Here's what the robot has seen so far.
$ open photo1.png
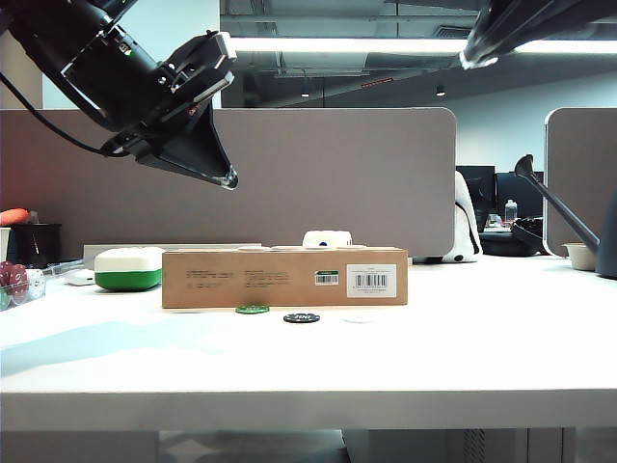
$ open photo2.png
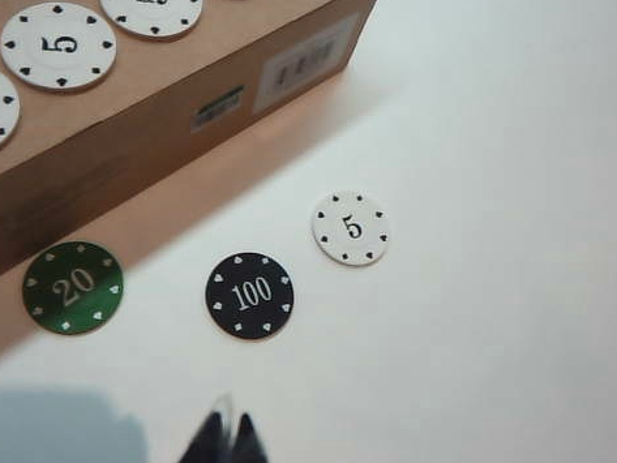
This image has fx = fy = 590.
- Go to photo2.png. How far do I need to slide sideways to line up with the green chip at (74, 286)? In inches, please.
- 3.0 in left.
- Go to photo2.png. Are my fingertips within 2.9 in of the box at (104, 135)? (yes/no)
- No.
